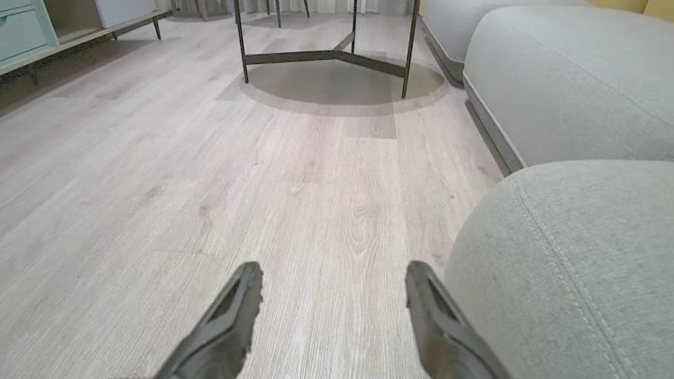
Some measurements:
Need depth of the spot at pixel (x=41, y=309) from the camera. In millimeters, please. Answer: 637 millimeters.
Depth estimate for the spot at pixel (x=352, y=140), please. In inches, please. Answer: 48.4 inches.
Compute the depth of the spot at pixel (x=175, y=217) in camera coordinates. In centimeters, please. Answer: 87.4 centimeters.
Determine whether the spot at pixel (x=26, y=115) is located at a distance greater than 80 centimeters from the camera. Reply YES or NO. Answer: YES.
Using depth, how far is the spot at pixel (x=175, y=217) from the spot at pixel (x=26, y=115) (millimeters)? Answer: 1070 millimeters.
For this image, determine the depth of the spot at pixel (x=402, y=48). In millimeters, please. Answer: 2286 millimeters.
